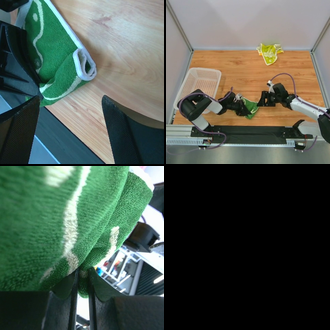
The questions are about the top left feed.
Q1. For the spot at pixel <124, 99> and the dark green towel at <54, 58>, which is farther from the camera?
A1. The dark green towel at <54, 58>

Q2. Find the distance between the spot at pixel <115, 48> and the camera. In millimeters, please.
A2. Around 158 millimeters

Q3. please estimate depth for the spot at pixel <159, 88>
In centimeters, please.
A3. Around 14.4 centimeters

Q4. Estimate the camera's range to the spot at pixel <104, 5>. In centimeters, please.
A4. Around 15.0 centimeters

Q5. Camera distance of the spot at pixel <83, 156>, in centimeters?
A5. Around 25.5 centimeters

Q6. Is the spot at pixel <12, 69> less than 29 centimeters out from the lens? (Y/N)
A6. Y

